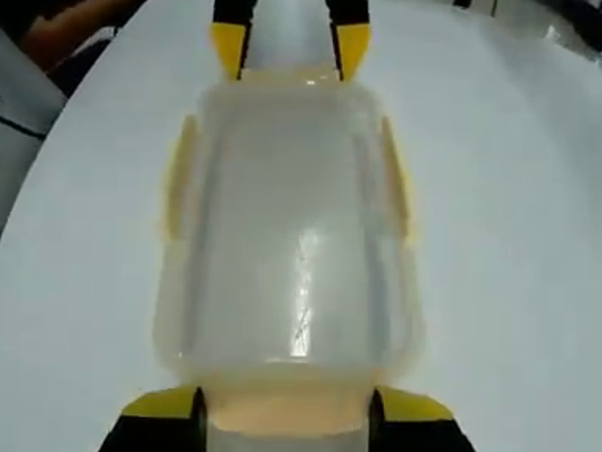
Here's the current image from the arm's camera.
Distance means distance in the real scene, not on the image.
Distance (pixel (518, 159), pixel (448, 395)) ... 8.0 in
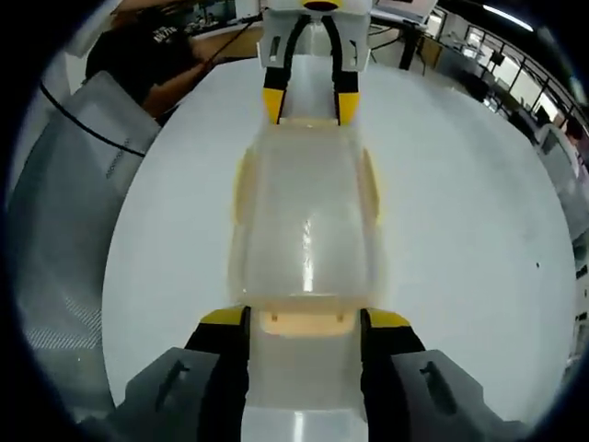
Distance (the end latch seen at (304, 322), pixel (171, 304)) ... 4.2 in
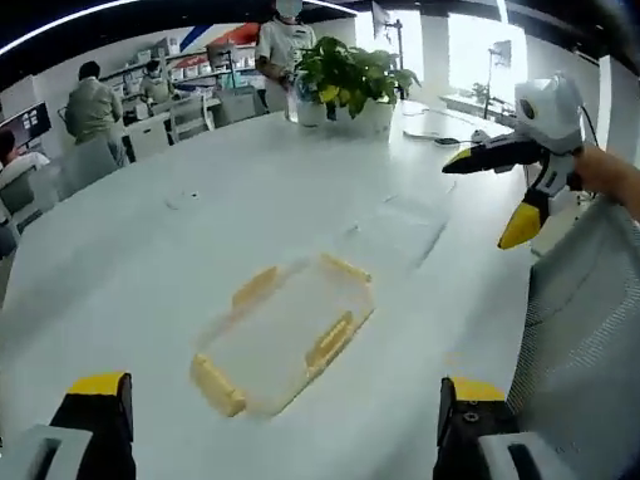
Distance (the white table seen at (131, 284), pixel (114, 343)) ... 4.0 in
